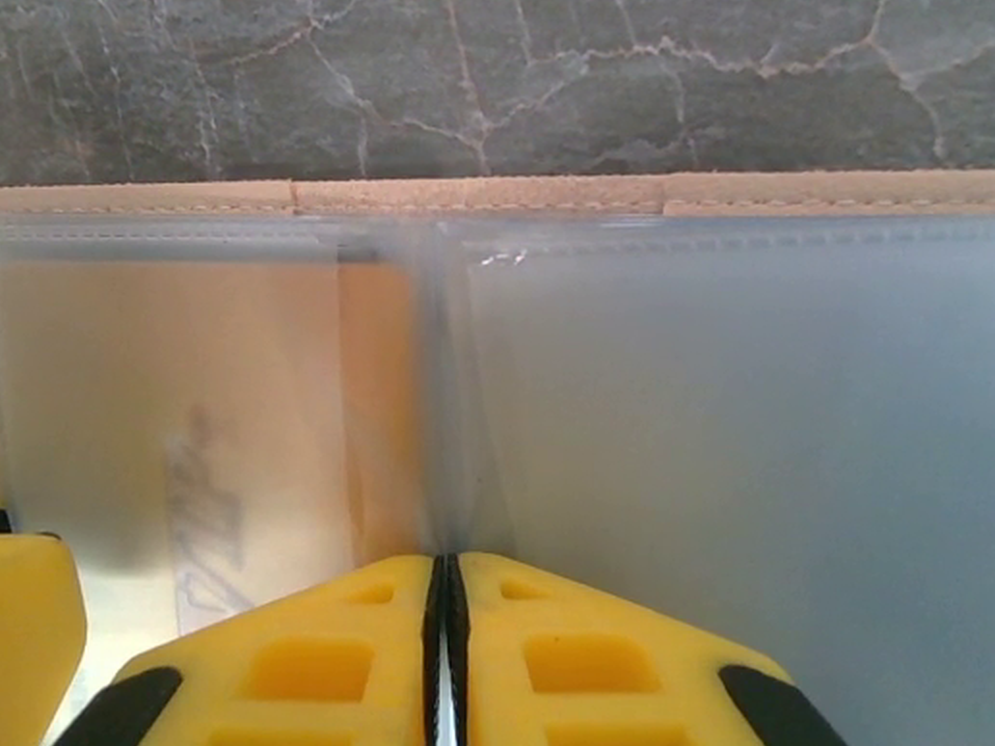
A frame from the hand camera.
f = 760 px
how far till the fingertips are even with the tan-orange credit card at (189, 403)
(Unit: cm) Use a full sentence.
For the fingertips to be even with the tan-orange credit card at (189, 403), the arm must advance 1.2 centimeters.
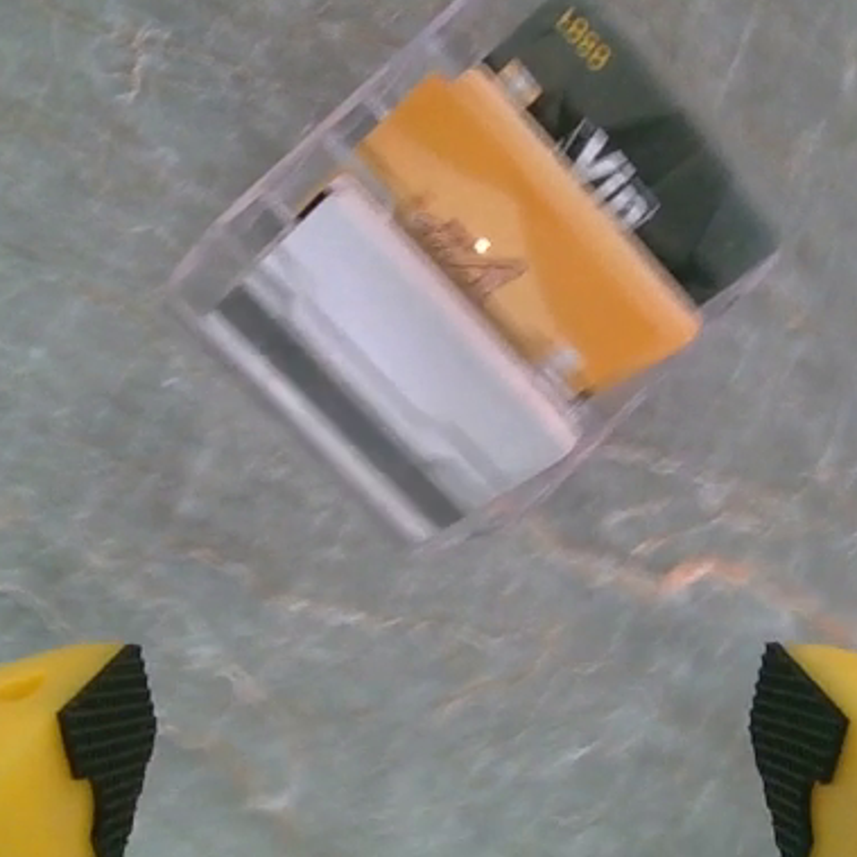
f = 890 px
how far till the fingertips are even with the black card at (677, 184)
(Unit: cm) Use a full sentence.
For the fingertips to be even with the black card at (677, 184), the arm must advance 15.2 centimeters.
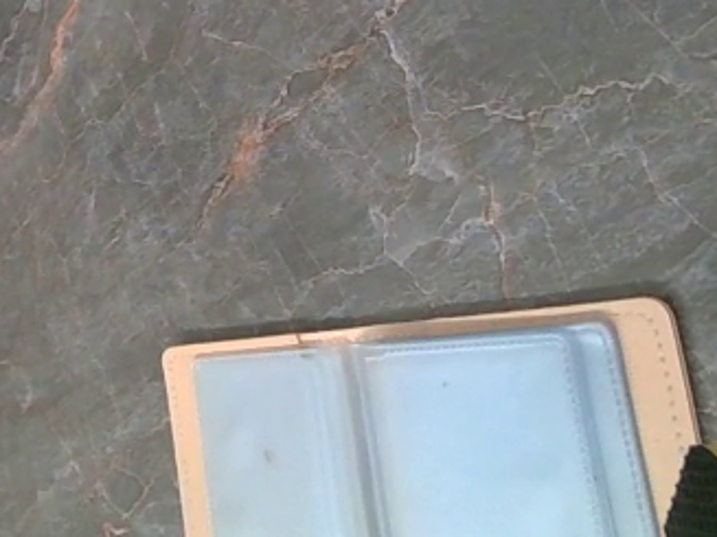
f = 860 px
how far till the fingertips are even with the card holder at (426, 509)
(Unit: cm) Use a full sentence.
For the fingertips to be even with the card holder at (426, 509), the arm must advance 8.3 centimeters.
